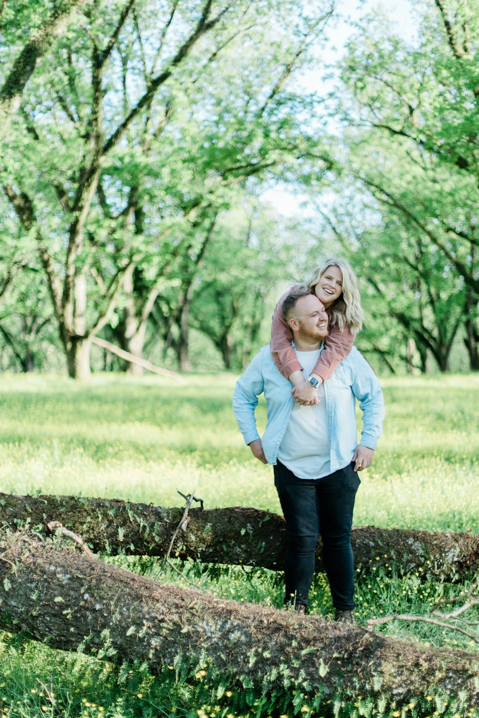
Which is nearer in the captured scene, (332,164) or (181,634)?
(181,634)

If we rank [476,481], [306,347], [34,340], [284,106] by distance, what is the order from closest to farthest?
[306,347], [476,481], [284,106], [34,340]

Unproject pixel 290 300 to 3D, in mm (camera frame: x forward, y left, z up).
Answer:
(4337, -324, 367)

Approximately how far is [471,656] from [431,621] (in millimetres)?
280

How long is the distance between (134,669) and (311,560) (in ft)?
4.15

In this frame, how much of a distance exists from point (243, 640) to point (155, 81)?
15365 mm

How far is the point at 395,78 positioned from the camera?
16716 millimetres

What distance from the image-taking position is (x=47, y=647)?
14.0 ft

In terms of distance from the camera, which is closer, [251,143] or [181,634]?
[181,634]

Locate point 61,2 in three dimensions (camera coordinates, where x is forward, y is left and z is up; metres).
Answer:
(11.53, 2.97, 5.93)

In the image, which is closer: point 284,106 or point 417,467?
point 417,467

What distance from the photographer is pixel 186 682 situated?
3.75m

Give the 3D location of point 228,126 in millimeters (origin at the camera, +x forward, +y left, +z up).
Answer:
(18337, 284, 6178)

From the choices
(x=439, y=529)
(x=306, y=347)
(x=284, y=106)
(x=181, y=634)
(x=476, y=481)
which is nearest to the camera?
(x=181, y=634)

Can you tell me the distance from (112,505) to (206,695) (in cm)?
172

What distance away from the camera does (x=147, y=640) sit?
142 inches

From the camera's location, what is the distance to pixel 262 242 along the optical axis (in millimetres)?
42189

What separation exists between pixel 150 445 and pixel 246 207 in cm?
2838

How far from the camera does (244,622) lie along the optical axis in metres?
3.63

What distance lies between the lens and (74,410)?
43.8 ft

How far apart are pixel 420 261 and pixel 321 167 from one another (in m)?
14.9

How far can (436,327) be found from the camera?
40703 millimetres

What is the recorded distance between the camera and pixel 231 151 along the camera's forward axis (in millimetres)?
18508
